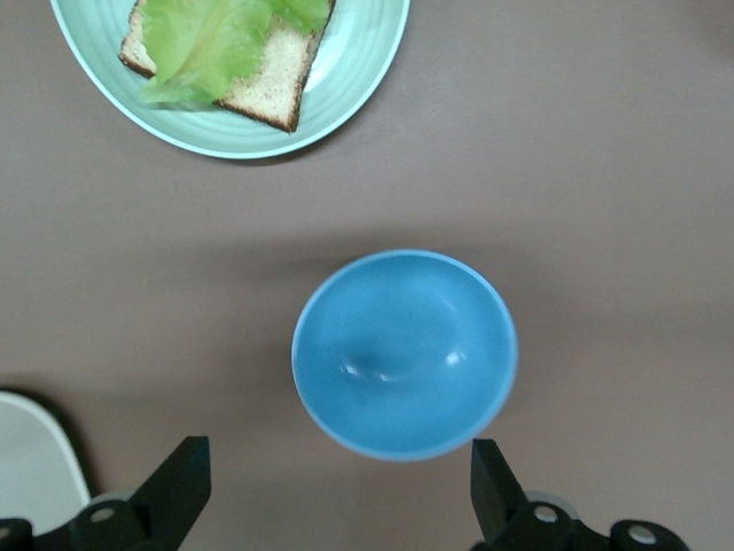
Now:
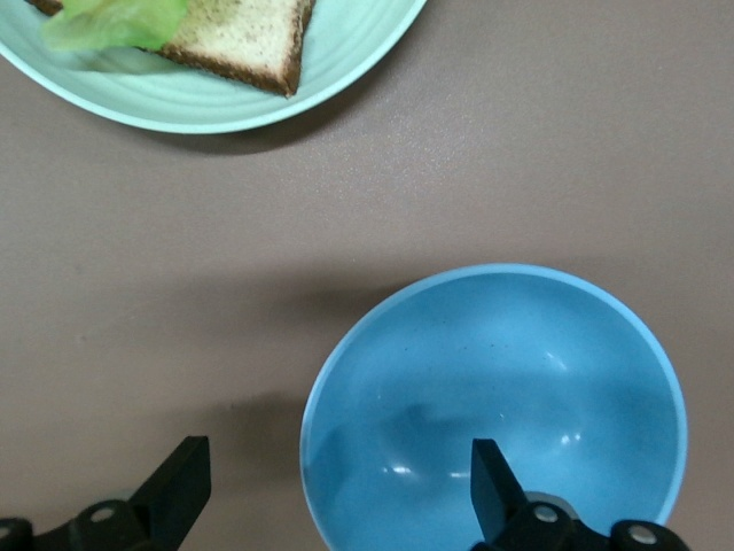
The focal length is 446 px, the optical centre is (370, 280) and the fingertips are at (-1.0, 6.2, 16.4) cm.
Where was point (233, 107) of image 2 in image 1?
[254, 137]
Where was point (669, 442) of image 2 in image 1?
[505, 357]
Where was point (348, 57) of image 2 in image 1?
[330, 109]
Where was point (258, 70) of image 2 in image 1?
[272, 118]
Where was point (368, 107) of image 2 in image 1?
[343, 139]
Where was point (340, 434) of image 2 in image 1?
[316, 347]
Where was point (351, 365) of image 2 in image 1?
[324, 305]
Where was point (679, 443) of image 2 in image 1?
[509, 357]
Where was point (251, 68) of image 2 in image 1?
[268, 117]
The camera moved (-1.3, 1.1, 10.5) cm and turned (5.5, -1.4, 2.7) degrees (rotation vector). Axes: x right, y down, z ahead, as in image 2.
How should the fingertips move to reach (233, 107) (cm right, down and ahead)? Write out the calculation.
Match in image 1: (254, 137)
Lens distortion: small
With the camera's turn undone = (254, 137) rotated by (-5.5, 1.4, -2.7) degrees = (263, 189)
Parallax in y = 189 − 107 = 82 px
Pixels from centre = 189 − 280 = -91 px
Depth = (focal length × move down − pixels from centre × move ahead) / parallax = (446 × 1.1 − (-91) × 10.5) / 82 = (490.6 − (-955.5)) / 82 = 1446.1 / 82 = 17.6 cm
Right of the camera = (x − centre x) × depth / focal length = (233 − 370) × 17.6 / 446 = -5.4 cm
Down from the camera = (y − centre y) × depth / focal length = (107 − 280) × 17.6 / 446 = -6.8 cm
From the fingertips = (right, down, depth) − fingertips = (-5.4, -6.8, 17.6) − (-1.0, 6.2, 16.4) = (-4.4, -13.0, 1.2) cm
Between the fingers? no
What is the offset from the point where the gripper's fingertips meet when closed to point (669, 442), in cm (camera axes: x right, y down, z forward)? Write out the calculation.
Match in image 1: (505, 357)
Lens distortion: small
With the camera's turn undone = (505, 357) rotated by (-5.5, 1.4, -2.7) degrees = (525, 396)
Parallax in x = 525 − 669 = -144 px
Pixels from centre = 525 − 370 = 155 px
Depth = (focal length × move right − pixels from centre × move ahead) / parallax = (446 × (-1.3) − 155 × 10.5) / (-144) = (-579.8 − 1627.5) / (-144) = -2207.3 / (-144) = 15.3 cm
Right of the camera = (x − centre x) × depth / focal length = (669 − 370) × 15.3 / 446 = 10.3 cm
Down from the camera = (y − centre y) × depth / focal length = (442 − 280) × 15.3 / 446 = 5.6 cm
From the fingertips = (right, down, depth) − fingertips = (10.3, 5.6, 15.3) − (-1.0, 6.2, 16.4) = (11.3, -0.6, -1.1) cm
Between the fingers? no
